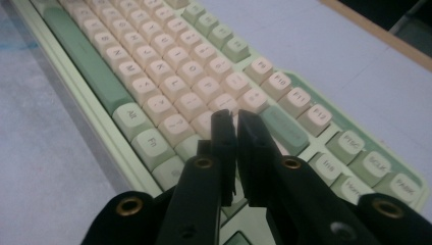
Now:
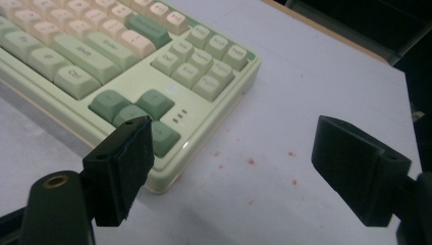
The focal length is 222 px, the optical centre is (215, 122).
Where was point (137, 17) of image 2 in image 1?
[272, 110]
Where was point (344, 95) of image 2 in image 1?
out of view
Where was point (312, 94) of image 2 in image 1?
out of view
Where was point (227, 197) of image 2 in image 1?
out of view
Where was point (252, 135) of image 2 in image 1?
out of view
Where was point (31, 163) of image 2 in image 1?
out of view
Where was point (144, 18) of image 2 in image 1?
[279, 111]
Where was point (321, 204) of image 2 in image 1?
out of view
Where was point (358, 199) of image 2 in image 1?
on the gripper
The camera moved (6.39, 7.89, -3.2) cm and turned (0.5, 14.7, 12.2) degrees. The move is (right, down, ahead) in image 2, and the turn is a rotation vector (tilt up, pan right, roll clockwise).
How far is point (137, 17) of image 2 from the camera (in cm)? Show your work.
In image 1: (272, 110)
Lens distortion: small
Corrected for the turn = (272, 110) rotated by (-0.5, -14.7, -12.2) degrees = (211, 107)
Shift in y = 107 - 17 = 90 px
Pixels from centre = 107 - 122 = -15 px
Depth = (focal length * move down - pixels from centre * move ahead) / shift = (222 * 7.89 - (-15) * (-3.2)) / 90 = (1751.58 - 48) / 90 = 1703.58 / 90 = 18.9 cm
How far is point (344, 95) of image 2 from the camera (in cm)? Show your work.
In image 1: out of view, so can't triangulate
Depth by eye ≈ 27.5 cm
